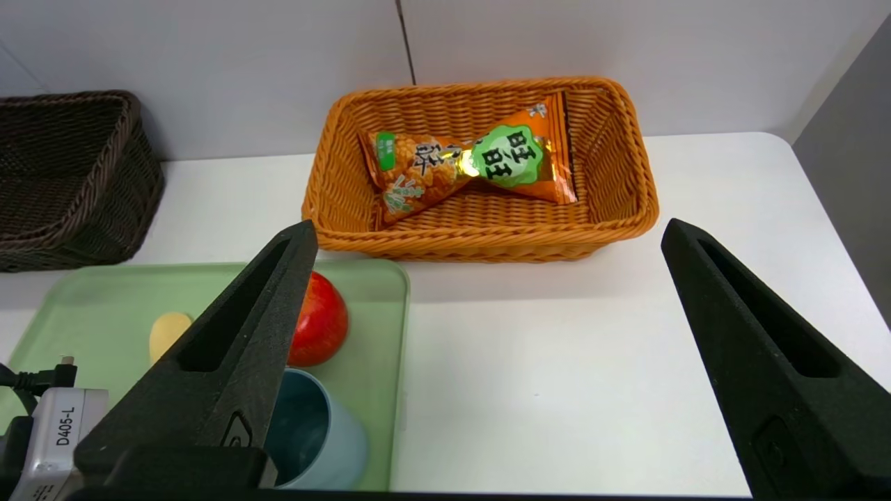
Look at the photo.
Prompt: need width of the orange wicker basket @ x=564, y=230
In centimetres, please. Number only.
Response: 17.9

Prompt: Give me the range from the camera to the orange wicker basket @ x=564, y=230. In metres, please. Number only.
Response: 0.349

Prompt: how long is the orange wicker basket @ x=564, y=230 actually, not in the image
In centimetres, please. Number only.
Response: 29.3

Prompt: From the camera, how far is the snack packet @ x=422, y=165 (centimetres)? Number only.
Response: 41.6

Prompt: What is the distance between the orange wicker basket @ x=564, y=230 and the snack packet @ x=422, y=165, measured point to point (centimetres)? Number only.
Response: 14.7

